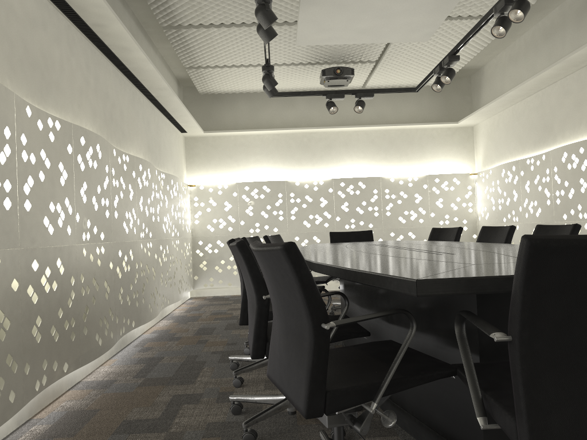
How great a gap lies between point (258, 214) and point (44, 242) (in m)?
4.07

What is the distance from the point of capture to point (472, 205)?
639 cm

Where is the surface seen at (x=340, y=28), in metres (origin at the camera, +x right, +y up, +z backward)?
(0.32, 1.31, -3.48)

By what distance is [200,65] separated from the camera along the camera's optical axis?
512cm

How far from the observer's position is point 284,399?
6.78ft

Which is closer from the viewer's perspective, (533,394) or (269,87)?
(533,394)

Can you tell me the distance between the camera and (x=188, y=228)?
599 cm

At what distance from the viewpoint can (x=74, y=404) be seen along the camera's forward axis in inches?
95.1

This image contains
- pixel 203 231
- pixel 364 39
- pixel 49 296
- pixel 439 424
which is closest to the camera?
pixel 439 424

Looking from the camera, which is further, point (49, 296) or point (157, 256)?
point (157, 256)

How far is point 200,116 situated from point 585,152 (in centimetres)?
432

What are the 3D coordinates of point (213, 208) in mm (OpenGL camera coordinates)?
(-990, 138, -6292)

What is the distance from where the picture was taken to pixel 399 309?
52.0 inches

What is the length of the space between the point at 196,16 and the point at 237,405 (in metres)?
3.04

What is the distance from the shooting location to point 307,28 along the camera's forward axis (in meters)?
3.45

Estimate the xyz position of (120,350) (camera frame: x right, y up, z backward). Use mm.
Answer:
(-1203, -909, -3527)

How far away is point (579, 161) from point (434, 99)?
266 cm

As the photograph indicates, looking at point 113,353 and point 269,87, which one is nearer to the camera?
point 113,353

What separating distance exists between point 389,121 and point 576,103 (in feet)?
8.29

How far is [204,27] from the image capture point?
4.22 meters

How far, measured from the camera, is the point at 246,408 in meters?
2.26

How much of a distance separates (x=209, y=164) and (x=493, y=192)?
345cm

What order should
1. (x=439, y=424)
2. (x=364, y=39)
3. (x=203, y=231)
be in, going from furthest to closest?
(x=203, y=231) > (x=364, y=39) > (x=439, y=424)
